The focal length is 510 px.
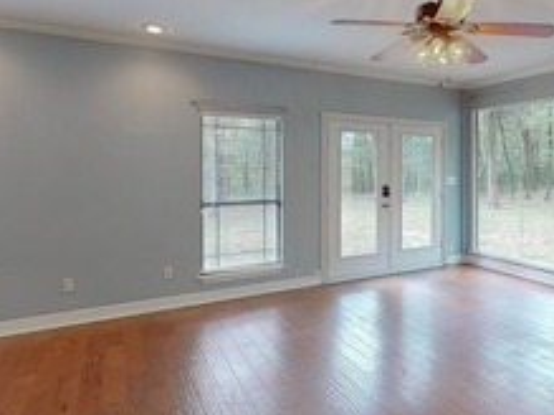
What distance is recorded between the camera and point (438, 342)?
12.6 feet

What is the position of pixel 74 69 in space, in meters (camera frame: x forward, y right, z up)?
(4.99, -1.63, 1.25)

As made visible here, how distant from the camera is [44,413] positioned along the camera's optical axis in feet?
11.0

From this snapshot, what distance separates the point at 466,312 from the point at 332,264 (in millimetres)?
1852

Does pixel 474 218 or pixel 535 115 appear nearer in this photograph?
pixel 535 115

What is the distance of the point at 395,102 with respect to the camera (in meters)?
6.10

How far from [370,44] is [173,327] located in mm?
3080

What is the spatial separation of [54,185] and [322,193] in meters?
2.55

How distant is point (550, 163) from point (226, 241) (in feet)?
12.3

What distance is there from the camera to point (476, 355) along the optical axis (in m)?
3.52

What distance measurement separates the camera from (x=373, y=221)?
618 centimetres

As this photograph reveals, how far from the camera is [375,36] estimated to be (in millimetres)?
4424

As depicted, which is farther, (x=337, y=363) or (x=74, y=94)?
(x=74, y=94)

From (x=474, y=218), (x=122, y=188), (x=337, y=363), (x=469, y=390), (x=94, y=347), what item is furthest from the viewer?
(x=474, y=218)

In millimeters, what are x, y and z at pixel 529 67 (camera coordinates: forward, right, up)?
(5205, 2960, 1623)

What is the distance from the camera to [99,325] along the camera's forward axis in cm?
505

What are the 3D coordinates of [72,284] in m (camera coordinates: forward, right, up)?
(5.12, -1.62, -0.63)

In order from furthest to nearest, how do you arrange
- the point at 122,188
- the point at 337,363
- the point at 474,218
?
the point at 474,218
the point at 122,188
the point at 337,363

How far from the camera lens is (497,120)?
611 centimetres

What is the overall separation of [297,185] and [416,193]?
5.48 ft

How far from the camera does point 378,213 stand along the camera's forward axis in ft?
20.3

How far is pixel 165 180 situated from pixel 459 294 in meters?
3.17
